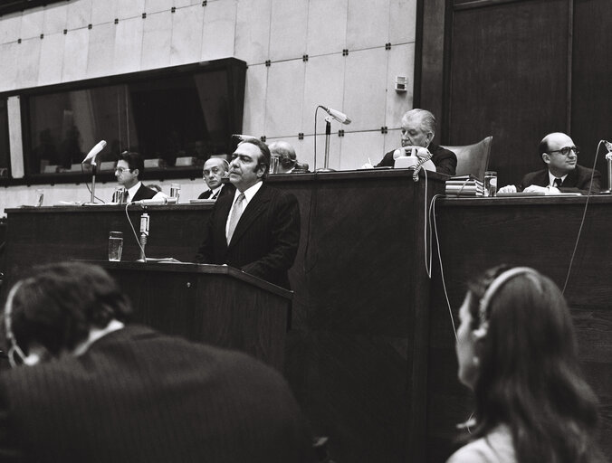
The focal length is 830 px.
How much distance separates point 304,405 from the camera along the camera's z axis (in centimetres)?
421

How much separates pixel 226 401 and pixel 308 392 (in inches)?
113

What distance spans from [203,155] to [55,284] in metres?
6.61

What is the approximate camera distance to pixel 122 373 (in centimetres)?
134

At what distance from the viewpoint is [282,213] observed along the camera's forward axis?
4230 mm

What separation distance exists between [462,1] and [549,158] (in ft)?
6.53

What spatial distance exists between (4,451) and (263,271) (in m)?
2.80

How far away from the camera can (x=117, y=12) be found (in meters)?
8.92

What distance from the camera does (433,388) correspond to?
4.09 metres

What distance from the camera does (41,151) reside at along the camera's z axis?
934 cm

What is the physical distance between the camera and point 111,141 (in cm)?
864

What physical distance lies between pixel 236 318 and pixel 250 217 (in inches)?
34.9

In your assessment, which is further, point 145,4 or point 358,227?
point 145,4

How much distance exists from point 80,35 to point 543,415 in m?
8.78

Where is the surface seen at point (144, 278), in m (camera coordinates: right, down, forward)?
(-0.72, 0.21, 3.68)

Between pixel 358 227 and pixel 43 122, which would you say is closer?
pixel 358 227

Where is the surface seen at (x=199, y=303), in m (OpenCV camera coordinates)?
(-0.45, 0.30, 3.47)

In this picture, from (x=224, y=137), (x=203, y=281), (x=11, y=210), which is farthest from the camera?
(x=224, y=137)

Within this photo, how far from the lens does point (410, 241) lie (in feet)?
13.4

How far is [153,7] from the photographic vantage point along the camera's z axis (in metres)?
8.64

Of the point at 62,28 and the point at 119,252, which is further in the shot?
the point at 62,28

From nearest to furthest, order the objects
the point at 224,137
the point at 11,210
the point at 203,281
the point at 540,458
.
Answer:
the point at 540,458
the point at 203,281
the point at 11,210
the point at 224,137

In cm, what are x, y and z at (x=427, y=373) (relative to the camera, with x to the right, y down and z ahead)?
(60, 70, 410)
